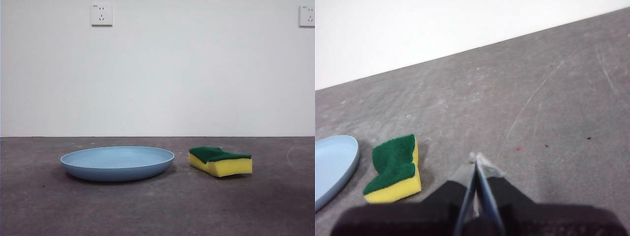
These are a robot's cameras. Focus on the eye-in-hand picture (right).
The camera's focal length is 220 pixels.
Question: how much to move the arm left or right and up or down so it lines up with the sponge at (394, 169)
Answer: Approximately 107 mm left and 96 mm down.

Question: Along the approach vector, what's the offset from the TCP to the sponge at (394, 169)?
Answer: 131 mm from the fingertips.

